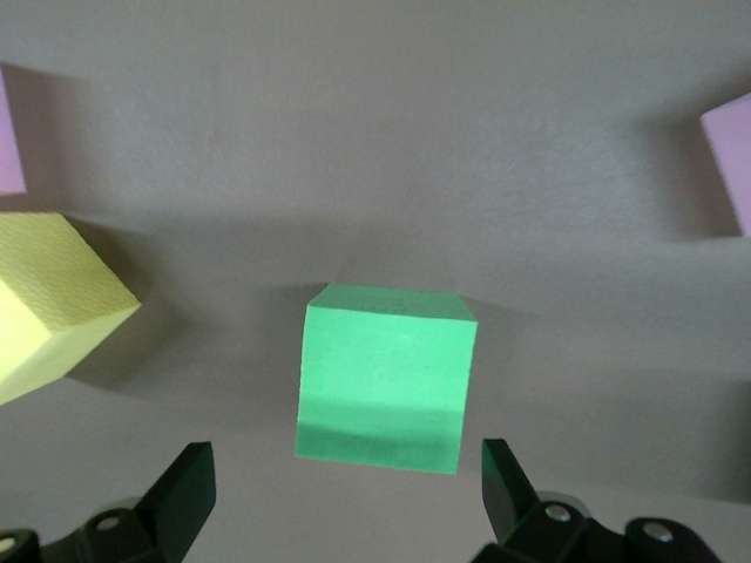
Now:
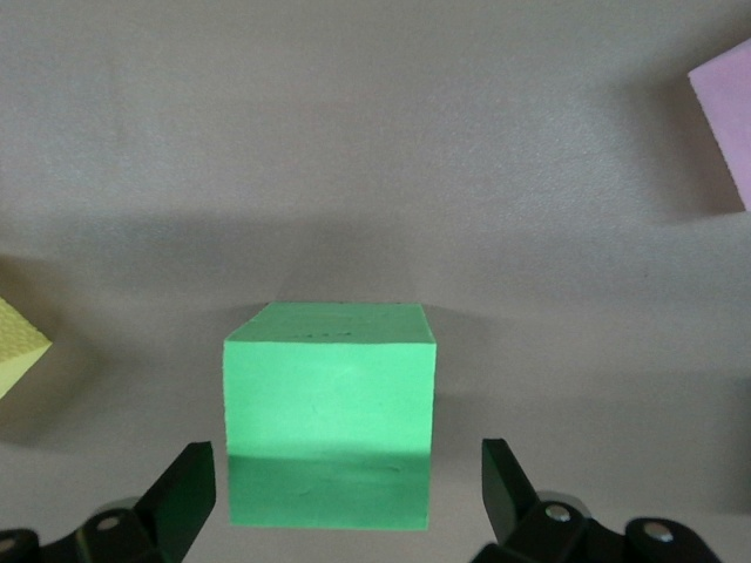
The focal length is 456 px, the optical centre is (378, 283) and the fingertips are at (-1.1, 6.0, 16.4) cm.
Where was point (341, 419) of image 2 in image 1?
[395, 377]
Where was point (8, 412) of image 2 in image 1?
[99, 360]
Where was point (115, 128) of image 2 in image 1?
[213, 128]
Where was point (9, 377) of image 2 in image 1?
[103, 330]
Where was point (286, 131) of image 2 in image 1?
[356, 140]
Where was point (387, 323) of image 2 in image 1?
[434, 305]
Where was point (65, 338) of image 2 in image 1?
[152, 301]
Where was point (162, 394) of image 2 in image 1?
[230, 355]
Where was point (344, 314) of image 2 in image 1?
[396, 296]
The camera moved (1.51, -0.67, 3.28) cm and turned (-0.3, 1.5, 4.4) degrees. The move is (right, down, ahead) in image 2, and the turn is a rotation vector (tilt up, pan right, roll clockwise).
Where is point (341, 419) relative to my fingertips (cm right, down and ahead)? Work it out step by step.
In image 1: (395, 377)
Lens distortion: small
Without the rotation = (395, 377) rotated by (0.3, -1.5, -4.4) degrees = (390, 373)
Disparity in x = 390 − 341 = 49 px
Pixels from centre = 390 − 378 = 12 px
Depth = (focal length × move right − pixels from centre × move ahead) / disparity = (456 × 1.51 − 12 × 3.28) / 49 = (688.56 − 39.36) / 49 = 649.2 / 49 = 13.2 cm
Right of the camera = (x − centre x) × depth / focal length = (341 − 378) × 13.2 / 456 = -1.1 cm
Down from the camera = (y − centre y) × depth / focal length = (419 − 283) × 13.2 / 456 = 3.9 cm
From the fingertips = (right, down, depth) − fingertips = (-1.1, 3.9, 13.2) − (-1.1, 6.0, 16.4) = (0.0, -2.1, -3.2) cm
Would closing now pinch that exact spot? no
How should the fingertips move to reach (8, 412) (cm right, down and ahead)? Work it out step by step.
In image 1: (99, 360)
Lens distortion: small
Without the rotation = (99, 360) rotated by (0.3, -1.5, -4.4) degrees = (89, 381)
Disparity in x = 89 − 8 = 81 px
Pixels from centre = 89 − 378 = -289 px
Depth = (focal length × move right − pixels from centre × move ahead) / disparity = (456 × 1.51 − (-289) × 3.28) / 81 = (688.56 − (-947.92)) / 81 = 1636.48 / 81 = 20.2 cm
Right of the camera ≈ -16.6 cm
Down from the camera ≈ 5.8 cm
From the fingertips = (right, down, depth) − fingertips = (-16.6, 5.8, 20.2) − (-1.1, 6.0, 16.4) = (-15.5, -0.2, 3.8) cm
Would closing now pinch that exact spot? no
